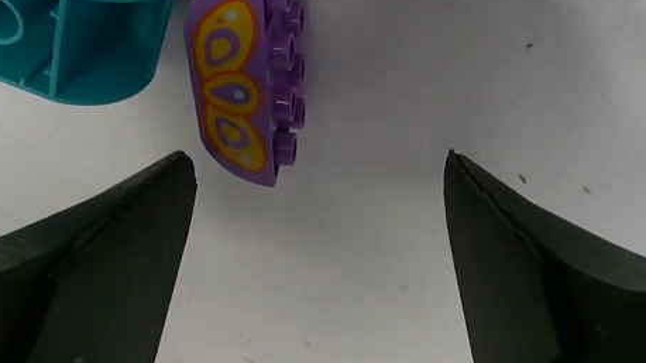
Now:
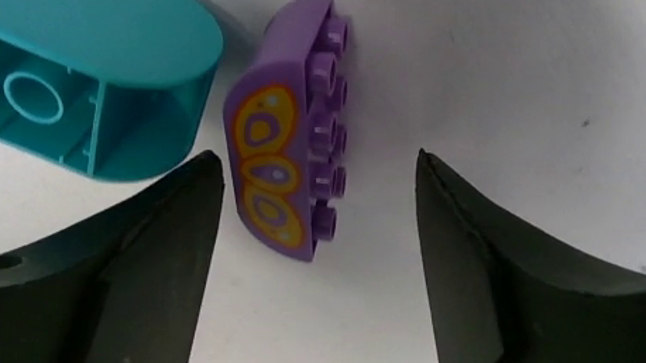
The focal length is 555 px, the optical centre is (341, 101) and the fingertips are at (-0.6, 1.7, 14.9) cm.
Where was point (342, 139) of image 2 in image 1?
[300, 67]
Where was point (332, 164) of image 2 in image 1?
[291, 86]
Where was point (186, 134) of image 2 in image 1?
[148, 62]
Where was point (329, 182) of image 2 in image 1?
[288, 106]
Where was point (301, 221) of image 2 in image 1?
[262, 143]
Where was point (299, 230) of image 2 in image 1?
[261, 153]
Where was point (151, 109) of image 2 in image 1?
[112, 40]
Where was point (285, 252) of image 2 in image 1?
[248, 176]
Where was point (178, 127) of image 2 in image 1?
[139, 55]
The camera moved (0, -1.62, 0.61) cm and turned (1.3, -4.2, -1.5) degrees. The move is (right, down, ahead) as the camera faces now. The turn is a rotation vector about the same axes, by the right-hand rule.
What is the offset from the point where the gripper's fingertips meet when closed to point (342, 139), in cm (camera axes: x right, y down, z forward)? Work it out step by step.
In image 1: (300, 67)
Lens distortion: small
Corrected for the turn = (300, 67) rotated by (-1.3, 4.2, 1.5) degrees = (342, 79)
Disparity in y = 79 - 139 = -60 px
Pixels from centre = 79 - 101 = -22 px
Depth = (focal length * move down - pixels from centre * move ahead) / disparity = (555 * (-1.62) - (-22) * 0.61) / (-60) = (-899.1 - (-13.42)) / (-60) = -885.68 / (-60) = 14.8 cm
Right of the camera = (x - centre x) * depth / focal length = (342 - 341) * 14.8 / 555 = 0.0 cm
Down from the camera = (y - centre y) * depth / focal length = (139 - 101) * 14.8 / 555 = 1.0 cm
Offset = (right, down, depth) - fingertips = (0.0, 1.0, 14.8) - (-0.6, 1.7, 14.9) = (0.6, -0.7, -0.1) cm
Between the fingers? yes
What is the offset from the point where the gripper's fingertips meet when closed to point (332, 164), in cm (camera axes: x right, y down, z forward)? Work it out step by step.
In image 1: (291, 86)
Lens distortion: small
Corrected for the turn = (291, 86) rotated by (-1.3, 4.2, 1.5) degrees = (332, 98)
Disparity in y = 98 - 164 = -66 px
Pixels from centre = 98 - 101 = -3 px
Depth = (focal length * move down - pixels from centre * move ahead) / disparity = (555 * (-1.62) - (-3) * 0.61) / (-66) = (-899.1 - (-1.83)) / (-66) = -897.27 / (-66) = 13.6 cm
Right of the camera = (x - centre x) * depth / focal length = (332 - 341) * 13.6 / 555 = -0.2 cm
Down from the camera = (y - centre y) * depth / focal length = (164 - 101) * 13.6 / 555 = 1.5 cm
Offset = (right, down, depth) - fingertips = (-0.2, 1.5, 13.6) - (-0.6, 1.7, 14.9) = (0.4, -0.2, -1.3) cm
Between the fingers? maybe
